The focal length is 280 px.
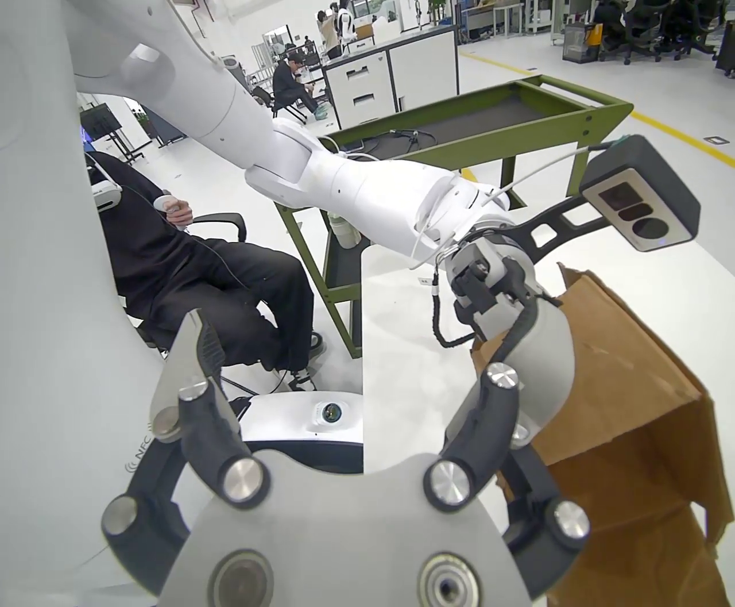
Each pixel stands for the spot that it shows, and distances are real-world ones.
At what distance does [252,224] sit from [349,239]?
1.627 meters

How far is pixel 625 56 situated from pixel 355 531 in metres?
5.070

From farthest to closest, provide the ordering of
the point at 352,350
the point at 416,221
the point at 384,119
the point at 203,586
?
the point at 352,350
the point at 384,119
the point at 416,221
the point at 203,586

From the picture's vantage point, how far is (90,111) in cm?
320.3

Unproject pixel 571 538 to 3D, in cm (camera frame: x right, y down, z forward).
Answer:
(5.2, 5.7, 5.8)

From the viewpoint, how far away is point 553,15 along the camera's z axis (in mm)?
3464

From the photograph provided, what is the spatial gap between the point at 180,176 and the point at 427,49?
3406mm

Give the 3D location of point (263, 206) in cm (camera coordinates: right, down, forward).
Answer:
(-79.6, -79.1, 245.1)

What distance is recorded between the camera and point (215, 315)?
77.1cm

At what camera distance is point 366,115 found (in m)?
1.499

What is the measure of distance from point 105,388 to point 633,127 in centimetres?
311.1

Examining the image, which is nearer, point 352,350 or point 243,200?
point 352,350

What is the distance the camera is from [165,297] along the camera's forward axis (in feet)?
2.624

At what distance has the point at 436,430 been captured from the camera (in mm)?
366

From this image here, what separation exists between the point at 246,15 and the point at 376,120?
6078mm

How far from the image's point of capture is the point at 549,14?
12.178 ft

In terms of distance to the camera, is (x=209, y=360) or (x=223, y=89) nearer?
(x=209, y=360)

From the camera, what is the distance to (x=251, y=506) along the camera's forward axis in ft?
0.179

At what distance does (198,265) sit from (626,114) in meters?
1.108

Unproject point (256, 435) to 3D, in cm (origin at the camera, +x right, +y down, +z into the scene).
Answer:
(-24.3, 35.4, 69.5)

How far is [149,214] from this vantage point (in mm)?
829

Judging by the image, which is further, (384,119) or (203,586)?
(384,119)

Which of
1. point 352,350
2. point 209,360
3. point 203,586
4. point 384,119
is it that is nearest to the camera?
point 203,586
